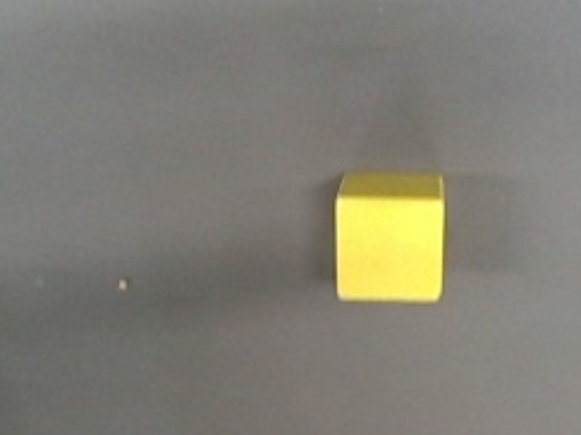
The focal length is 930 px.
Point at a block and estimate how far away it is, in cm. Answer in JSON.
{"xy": [388, 235], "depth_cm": 42.5}
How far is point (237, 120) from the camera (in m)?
0.453
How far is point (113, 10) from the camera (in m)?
0.434
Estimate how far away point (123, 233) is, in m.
0.478
